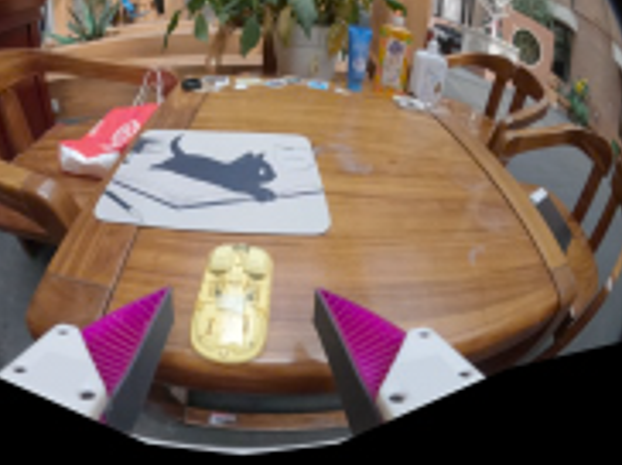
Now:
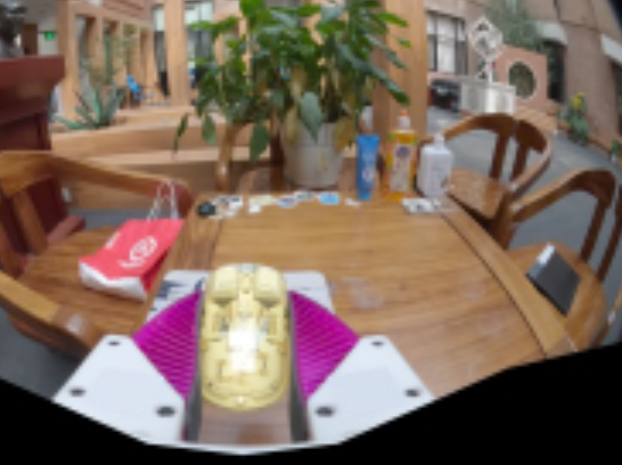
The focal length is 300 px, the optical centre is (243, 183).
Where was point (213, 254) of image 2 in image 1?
[194, 117]
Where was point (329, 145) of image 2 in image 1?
[322, 47]
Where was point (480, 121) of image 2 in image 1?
[478, 59]
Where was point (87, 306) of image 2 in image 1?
[64, 189]
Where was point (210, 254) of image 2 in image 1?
[191, 117]
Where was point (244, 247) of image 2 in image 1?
[227, 114]
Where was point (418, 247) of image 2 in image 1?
[409, 134]
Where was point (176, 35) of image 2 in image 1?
out of view
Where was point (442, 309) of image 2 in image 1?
[435, 189]
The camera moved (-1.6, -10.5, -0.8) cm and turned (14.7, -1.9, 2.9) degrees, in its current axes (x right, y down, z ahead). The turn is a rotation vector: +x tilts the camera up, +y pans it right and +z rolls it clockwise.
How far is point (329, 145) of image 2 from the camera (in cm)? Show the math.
In image 1: (322, 47)
Lens distortion: too large to triangulate
Estimated depth ~ 107.3 cm
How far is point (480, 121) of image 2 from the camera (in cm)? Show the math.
In image 1: (478, 59)
Lens distortion: too large to triangulate
Estimated depth ~ 125.8 cm
